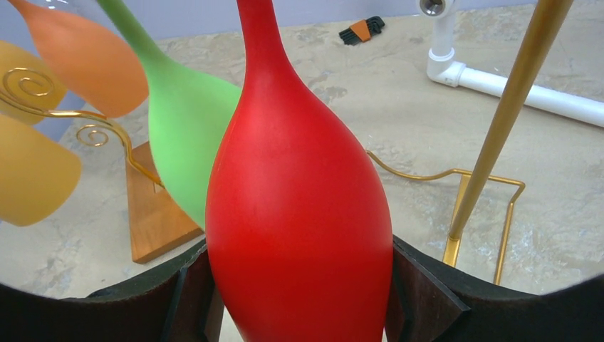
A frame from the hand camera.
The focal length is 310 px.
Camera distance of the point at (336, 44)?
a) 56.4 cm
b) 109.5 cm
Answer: a
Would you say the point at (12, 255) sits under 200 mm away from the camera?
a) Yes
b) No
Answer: b
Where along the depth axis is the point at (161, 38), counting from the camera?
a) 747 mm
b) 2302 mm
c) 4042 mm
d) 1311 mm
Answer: a
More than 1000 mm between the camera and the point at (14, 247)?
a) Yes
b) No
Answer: b
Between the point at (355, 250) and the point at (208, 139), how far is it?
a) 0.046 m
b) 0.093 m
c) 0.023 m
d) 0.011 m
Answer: b
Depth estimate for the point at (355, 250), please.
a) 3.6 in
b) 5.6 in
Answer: a
